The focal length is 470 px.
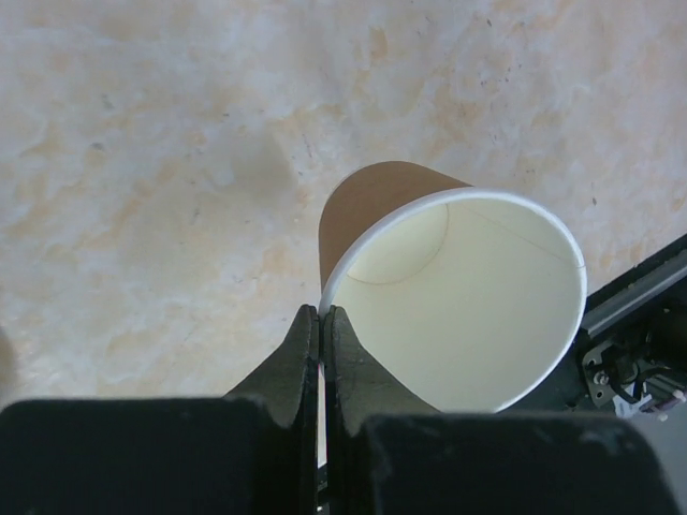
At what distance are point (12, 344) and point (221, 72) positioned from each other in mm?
211

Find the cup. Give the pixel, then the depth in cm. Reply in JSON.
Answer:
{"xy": [456, 311], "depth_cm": 19.4}

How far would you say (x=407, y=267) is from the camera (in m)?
0.22

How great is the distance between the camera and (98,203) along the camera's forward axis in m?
0.27

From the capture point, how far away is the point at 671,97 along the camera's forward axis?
41.4cm

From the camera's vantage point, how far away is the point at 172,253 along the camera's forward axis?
295 millimetres

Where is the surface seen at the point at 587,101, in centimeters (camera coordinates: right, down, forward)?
(19.8, -12.7, 38.3)

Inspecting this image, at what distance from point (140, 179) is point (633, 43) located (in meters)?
0.40

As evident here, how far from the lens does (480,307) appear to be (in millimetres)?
186

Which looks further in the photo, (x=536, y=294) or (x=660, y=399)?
(x=660, y=399)

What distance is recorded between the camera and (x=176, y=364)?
31.4cm

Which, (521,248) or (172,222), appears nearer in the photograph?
(521,248)

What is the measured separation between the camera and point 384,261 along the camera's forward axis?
21.7 cm

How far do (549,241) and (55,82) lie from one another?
26.3 cm

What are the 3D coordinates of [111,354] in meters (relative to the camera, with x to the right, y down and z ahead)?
(-0.153, 0.064, 0.297)

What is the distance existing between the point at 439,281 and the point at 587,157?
0.875 feet

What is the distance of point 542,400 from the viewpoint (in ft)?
1.47

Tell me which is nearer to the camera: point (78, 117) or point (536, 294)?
point (536, 294)
